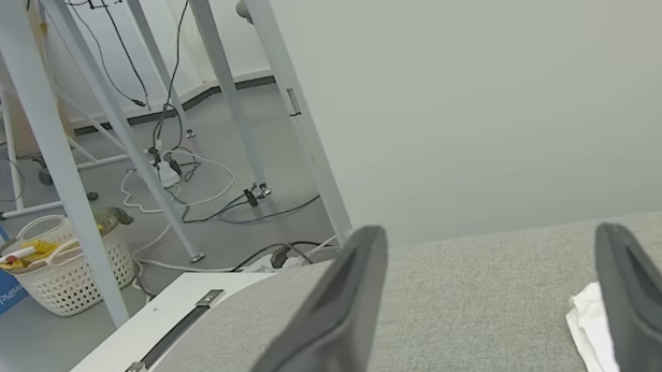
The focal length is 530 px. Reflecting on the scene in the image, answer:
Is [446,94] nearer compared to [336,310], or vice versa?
[336,310]

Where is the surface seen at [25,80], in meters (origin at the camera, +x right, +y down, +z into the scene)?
(-0.453, -0.160, 0.929)

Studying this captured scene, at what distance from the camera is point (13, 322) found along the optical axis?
55.96 inches

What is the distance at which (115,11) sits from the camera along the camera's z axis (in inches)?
100.98

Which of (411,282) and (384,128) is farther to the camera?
(384,128)

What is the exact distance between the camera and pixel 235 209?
1.611m

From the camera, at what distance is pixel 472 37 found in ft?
1.794

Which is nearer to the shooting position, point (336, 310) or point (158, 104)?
point (336, 310)

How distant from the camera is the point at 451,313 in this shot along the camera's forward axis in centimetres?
33.7

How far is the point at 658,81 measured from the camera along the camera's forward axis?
0.490m

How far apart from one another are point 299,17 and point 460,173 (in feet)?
0.832

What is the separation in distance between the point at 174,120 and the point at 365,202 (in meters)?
2.168

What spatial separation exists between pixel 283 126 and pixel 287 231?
0.961 m

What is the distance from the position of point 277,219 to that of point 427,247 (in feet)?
3.358

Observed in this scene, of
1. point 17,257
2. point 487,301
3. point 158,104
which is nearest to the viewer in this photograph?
point 487,301

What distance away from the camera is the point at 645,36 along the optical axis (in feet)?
1.564

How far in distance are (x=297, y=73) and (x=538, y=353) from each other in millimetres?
461

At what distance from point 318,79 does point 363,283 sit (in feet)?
1.857

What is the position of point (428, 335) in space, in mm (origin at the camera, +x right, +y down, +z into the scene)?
(59, 94, 323)

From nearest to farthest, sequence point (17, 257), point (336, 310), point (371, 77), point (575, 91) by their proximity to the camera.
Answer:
point (336, 310)
point (575, 91)
point (371, 77)
point (17, 257)

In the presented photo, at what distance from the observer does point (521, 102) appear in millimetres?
558

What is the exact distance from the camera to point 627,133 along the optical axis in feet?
1.730

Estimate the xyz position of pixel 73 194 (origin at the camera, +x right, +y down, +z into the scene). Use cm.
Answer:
(-42.3, 1.5, 101.3)
